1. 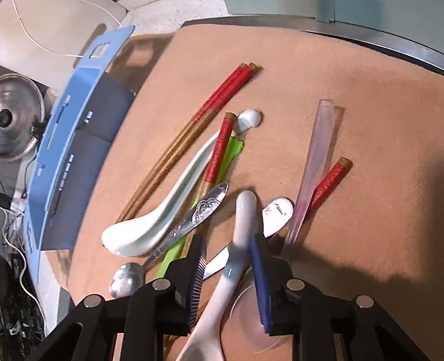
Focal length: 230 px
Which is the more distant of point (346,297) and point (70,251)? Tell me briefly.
The farther one is point (70,251).
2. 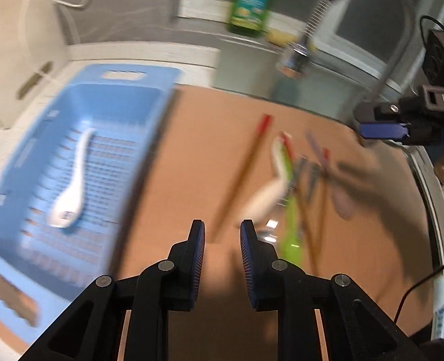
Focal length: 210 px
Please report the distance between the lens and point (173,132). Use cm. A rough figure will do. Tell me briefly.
It's 28cm away.
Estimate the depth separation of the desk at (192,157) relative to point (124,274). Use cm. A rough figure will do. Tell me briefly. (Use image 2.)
Just about 8cm.
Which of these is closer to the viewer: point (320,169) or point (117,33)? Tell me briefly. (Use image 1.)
Point (320,169), it seems.
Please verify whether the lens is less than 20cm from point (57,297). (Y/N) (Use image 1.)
N
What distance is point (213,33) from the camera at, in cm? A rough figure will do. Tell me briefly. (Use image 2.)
Around 38cm.
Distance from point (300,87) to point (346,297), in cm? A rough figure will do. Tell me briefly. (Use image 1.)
I get 13cm.
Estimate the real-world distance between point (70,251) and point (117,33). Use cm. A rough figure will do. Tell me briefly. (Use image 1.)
Estimated: 33cm.
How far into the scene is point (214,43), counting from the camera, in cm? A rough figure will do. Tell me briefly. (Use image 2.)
About 39cm.
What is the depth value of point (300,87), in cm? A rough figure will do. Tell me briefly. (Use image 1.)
I'd say 14cm.
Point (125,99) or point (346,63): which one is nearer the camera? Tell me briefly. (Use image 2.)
Should be point (125,99).
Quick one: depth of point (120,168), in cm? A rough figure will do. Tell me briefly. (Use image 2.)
Close to 25cm.
